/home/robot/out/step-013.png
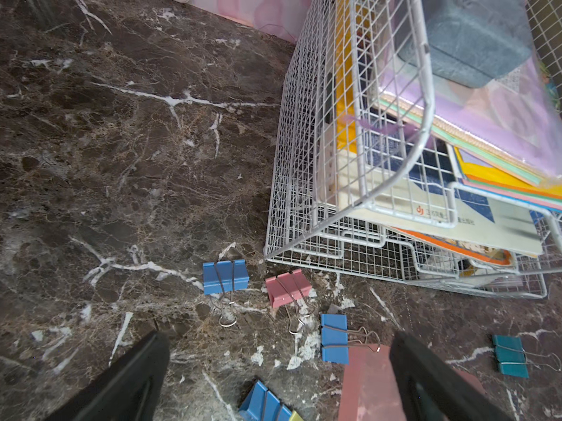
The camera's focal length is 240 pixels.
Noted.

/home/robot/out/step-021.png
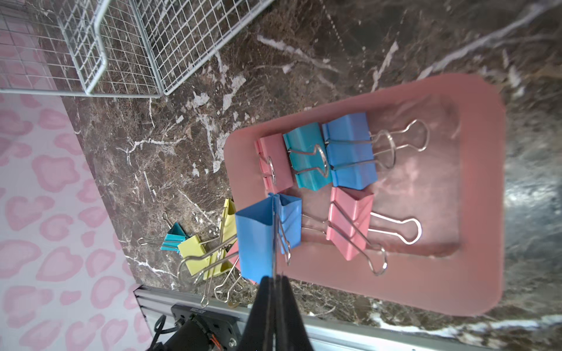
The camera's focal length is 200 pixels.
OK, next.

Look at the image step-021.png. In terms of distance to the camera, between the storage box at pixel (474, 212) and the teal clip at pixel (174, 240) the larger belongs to the teal clip.
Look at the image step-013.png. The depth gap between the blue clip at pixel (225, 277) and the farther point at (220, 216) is 4.2 cm.
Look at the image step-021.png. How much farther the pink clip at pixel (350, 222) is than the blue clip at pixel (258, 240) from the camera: 4.6 cm.
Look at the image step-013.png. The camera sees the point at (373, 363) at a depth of 30.6 cm.
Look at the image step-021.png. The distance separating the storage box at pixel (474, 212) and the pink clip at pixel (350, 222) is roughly 8.0 cm.
